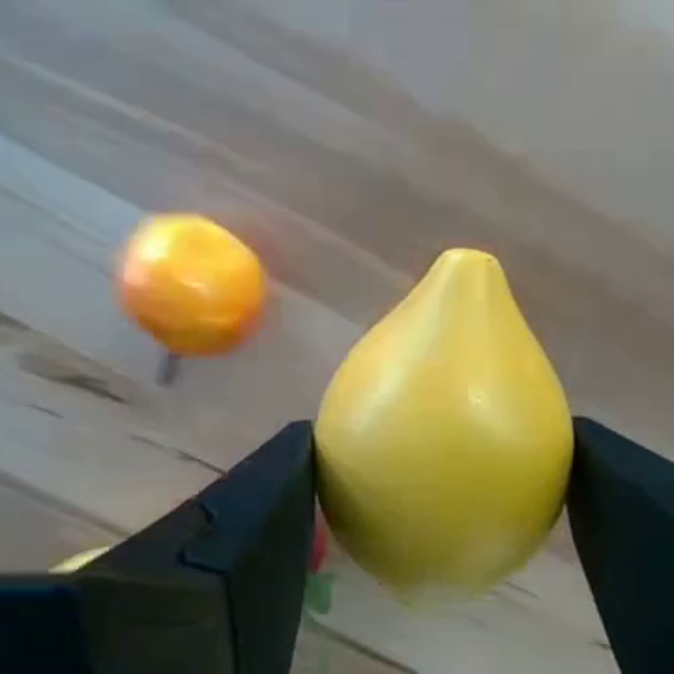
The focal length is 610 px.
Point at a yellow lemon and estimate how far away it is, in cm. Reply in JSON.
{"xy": [442, 422], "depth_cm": 8.6}
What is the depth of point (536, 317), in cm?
14.5
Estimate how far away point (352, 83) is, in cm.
13.4
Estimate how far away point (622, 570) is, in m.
0.081
